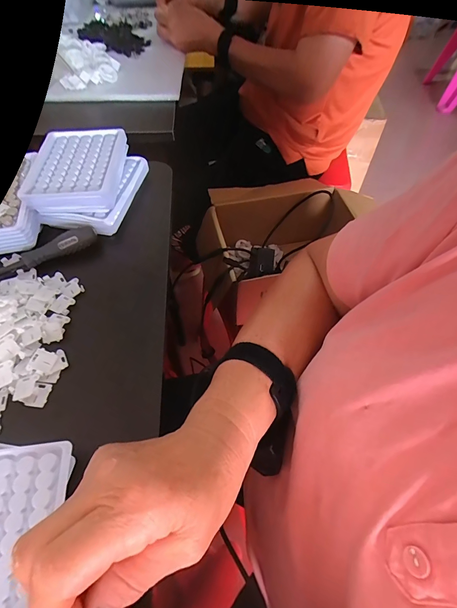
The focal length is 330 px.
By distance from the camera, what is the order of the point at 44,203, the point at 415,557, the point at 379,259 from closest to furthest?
the point at 415,557 → the point at 379,259 → the point at 44,203

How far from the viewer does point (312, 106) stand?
0.641 meters

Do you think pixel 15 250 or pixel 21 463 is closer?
pixel 21 463

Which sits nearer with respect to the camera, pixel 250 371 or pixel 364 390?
pixel 364 390

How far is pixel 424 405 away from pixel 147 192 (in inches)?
15.62

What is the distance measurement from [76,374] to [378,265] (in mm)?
269

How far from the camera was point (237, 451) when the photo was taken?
20.8cm

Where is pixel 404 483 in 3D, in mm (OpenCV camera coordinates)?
(93, 95, 171)

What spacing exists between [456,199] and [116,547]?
253mm

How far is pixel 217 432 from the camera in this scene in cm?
21.3

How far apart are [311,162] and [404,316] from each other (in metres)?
0.686

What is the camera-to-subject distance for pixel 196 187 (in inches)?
46.02

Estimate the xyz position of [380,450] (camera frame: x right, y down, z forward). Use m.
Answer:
(0.086, 0.083, 0.185)

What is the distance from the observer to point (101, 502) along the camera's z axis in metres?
0.155

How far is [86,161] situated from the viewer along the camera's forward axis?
1.273 ft

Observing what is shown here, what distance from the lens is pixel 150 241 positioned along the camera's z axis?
1.269 ft

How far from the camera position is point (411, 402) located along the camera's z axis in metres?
0.178

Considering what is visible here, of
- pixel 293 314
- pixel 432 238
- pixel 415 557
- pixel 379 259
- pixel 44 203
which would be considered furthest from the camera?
pixel 44 203

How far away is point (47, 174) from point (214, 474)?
37.2 cm

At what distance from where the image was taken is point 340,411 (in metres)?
0.209

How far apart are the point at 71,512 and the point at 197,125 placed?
3.559 ft

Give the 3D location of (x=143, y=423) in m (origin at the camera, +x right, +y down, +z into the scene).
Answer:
(-0.072, 0.100, 0.274)

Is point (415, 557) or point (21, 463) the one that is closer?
point (415, 557)
